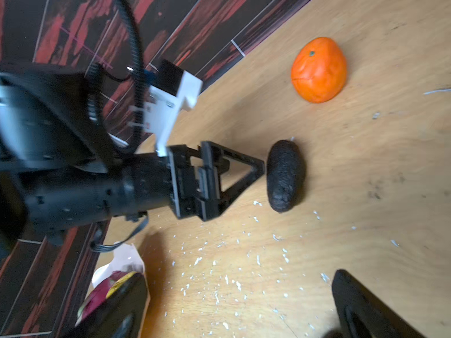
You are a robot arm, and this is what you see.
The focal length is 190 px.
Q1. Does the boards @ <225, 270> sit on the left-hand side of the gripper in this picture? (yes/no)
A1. Yes.

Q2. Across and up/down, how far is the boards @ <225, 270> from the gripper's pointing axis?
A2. Left 1.9 centimetres, down 17.2 centimetres.

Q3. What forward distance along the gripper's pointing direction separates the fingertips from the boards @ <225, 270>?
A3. Around 14.2 centimetres.

